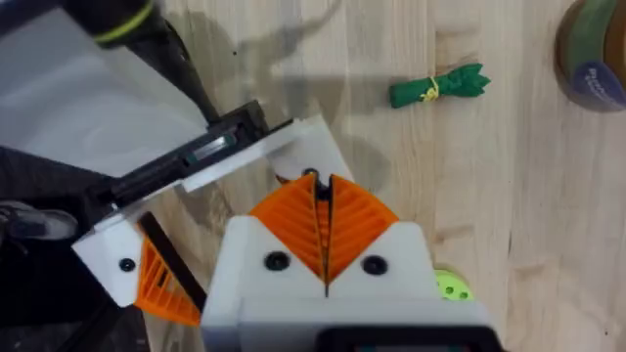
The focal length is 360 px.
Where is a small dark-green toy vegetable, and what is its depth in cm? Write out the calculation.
Position in the image: (441, 86)
Opposite edges: (390, 101), (486, 76)
Apparent span = sqrt((486 - 390)^2 + (101 - 76)^2) = 99 px
Actual span: about 9.8 cm
Distance = focal length * actual span / apparent span = 360 * 9.8 / 99 = 35.6 cm
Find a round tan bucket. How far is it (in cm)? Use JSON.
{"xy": [595, 48], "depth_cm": 32.0}
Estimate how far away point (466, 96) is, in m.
0.38
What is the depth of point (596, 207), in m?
0.42
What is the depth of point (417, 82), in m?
0.36
